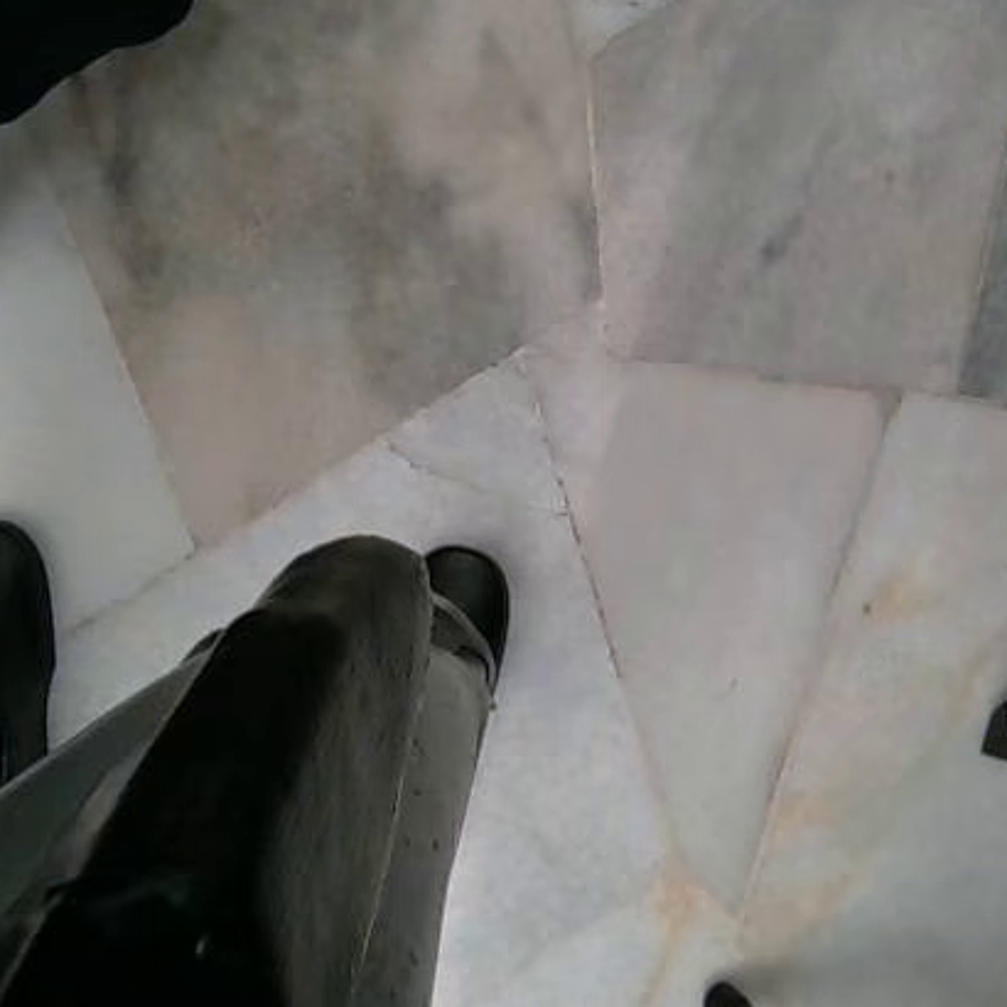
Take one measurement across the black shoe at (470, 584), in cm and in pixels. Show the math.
True size: about 6.2 cm
Edges: (441, 548), (506, 628)
Apparent size = sqrt((506 - 441)^2 + (628 - 548)^2) = 103 px
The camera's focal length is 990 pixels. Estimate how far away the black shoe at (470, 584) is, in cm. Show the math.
Depth = focal length * true size / apparent size = 990 * 6.2 / 103 = 59.6 cm
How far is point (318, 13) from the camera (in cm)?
59.8
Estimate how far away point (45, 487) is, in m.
0.591
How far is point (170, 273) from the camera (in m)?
0.595
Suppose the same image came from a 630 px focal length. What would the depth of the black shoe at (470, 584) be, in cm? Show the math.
Depth = focal length * true size / apparent size = 630 * 6.2 / 103 = 37.9 cm
